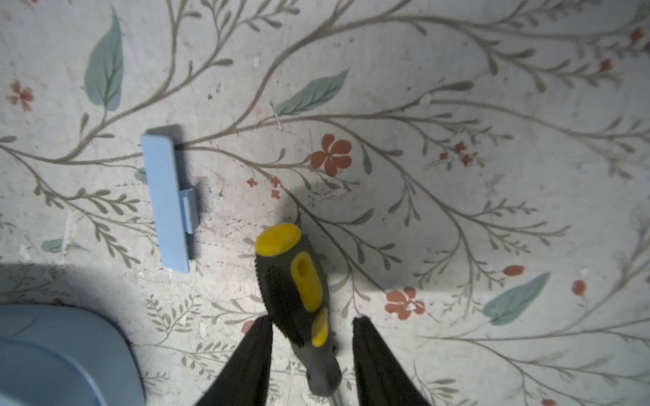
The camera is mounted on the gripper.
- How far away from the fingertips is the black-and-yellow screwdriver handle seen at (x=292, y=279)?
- The fingertips are 2.4 centimetres from the black-and-yellow screwdriver handle.
